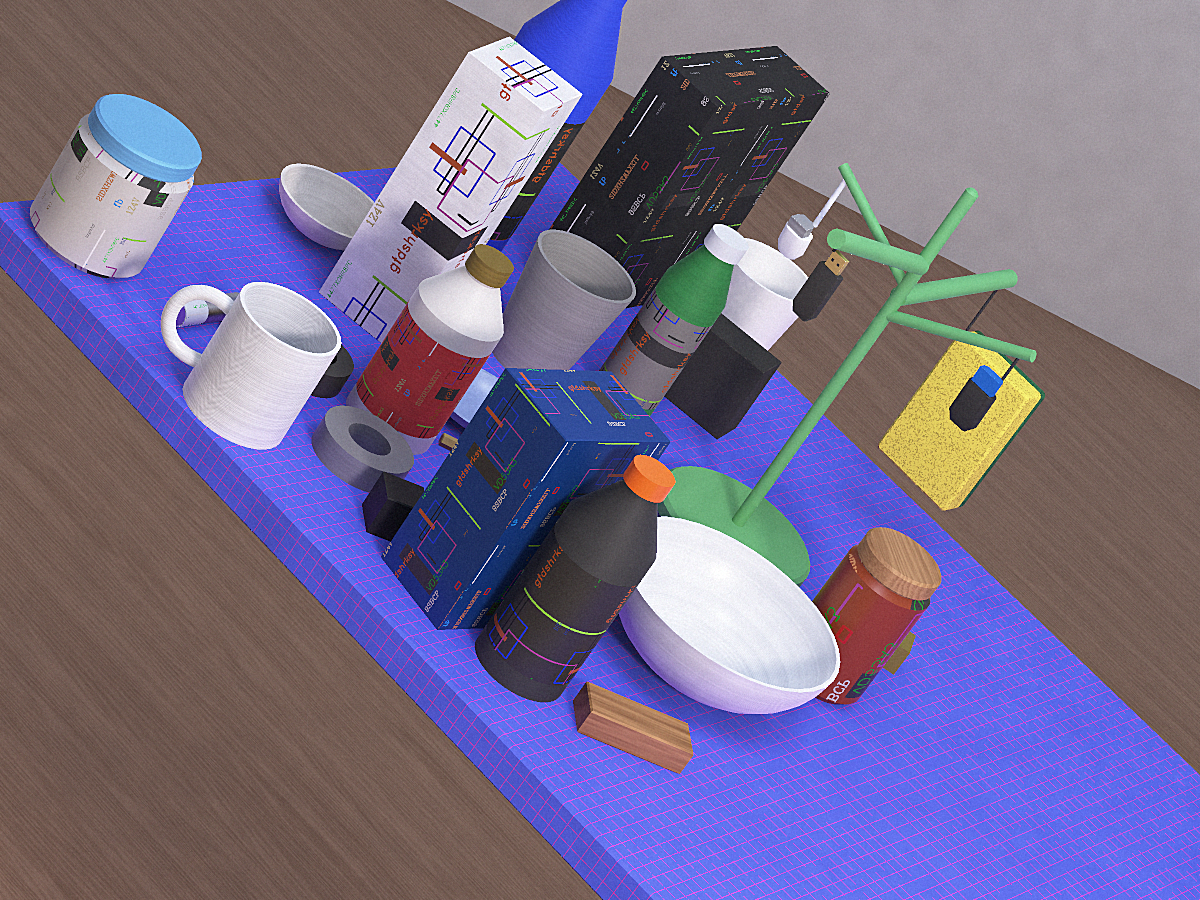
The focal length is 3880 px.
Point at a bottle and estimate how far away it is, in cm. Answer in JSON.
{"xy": [575, 584], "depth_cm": 241.0}
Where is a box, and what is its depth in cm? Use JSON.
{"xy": [690, 156], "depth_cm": 286.2}
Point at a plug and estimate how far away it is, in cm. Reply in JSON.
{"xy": [795, 236], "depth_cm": 270.5}
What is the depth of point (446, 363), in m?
2.578
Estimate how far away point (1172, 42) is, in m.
5.746
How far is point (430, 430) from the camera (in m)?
2.614
